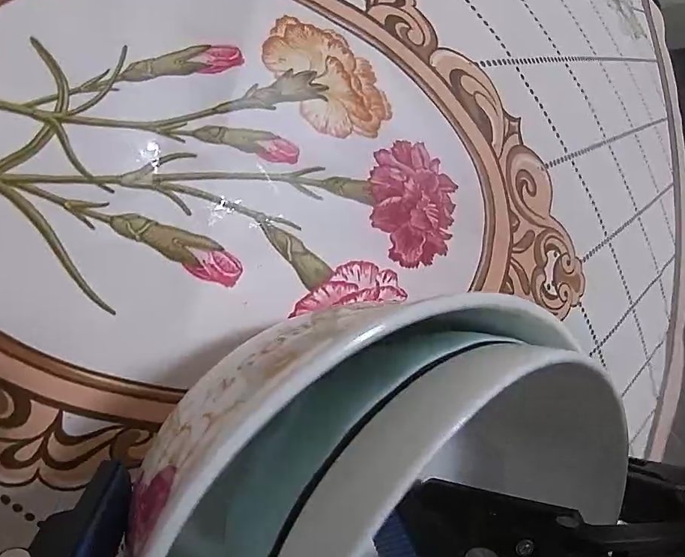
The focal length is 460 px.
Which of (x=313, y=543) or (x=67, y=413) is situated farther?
(x=67, y=413)

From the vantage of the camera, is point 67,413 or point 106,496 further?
point 67,413

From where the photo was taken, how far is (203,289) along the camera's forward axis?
13.4 cm

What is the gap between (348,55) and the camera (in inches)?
6.35

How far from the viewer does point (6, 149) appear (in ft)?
0.34

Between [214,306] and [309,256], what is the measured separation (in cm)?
3.6

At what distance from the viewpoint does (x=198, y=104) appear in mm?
133

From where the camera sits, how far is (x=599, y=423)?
115 mm

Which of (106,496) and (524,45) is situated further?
(524,45)

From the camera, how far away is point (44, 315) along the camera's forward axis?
0.11 metres

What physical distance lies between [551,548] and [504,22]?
0.24 m

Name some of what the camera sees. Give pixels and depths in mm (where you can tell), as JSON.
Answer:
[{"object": "plain white bowl", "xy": [503, 438], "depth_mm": 135}, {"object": "floral-print desk", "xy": [166, 174], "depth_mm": 128}, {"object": "pale green bowl", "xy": [242, 496]}]

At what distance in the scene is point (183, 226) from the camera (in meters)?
0.13

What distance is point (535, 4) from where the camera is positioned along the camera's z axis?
0.765ft

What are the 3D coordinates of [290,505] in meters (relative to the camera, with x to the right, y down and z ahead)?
(-0.009, 0.043, 0.079)

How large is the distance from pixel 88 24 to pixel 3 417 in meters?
0.13

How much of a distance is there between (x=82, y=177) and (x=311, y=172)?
7.4 centimetres

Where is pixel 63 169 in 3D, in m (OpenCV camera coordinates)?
(-0.078, -0.034, 0.112)
